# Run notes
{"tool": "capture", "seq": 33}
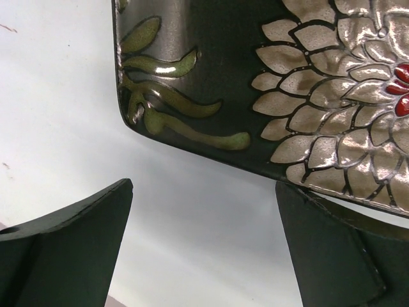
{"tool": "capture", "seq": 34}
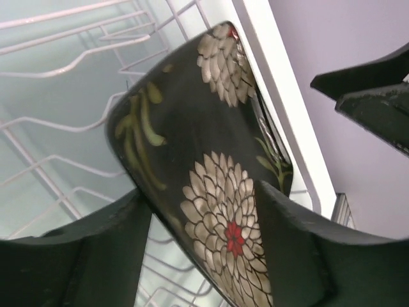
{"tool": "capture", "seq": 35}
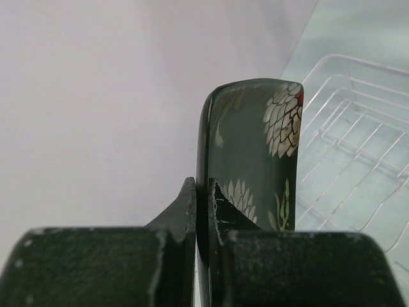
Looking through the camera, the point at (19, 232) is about 30 cm away.
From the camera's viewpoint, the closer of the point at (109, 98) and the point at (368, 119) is the point at (109, 98).
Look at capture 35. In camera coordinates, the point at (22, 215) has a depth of 30 cm.
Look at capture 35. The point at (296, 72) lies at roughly 51 cm from the camera.
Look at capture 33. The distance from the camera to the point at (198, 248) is 19 cm.
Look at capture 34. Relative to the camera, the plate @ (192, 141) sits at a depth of 18 cm.
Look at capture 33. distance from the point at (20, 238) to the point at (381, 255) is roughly 9 cm
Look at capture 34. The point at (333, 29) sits 55 cm from the camera.
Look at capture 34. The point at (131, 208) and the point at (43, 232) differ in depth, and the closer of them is the point at (131, 208).
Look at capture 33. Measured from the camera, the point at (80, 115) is 18 cm away.
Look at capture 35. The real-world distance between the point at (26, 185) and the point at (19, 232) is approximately 6 cm.
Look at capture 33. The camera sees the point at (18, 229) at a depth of 8 cm.
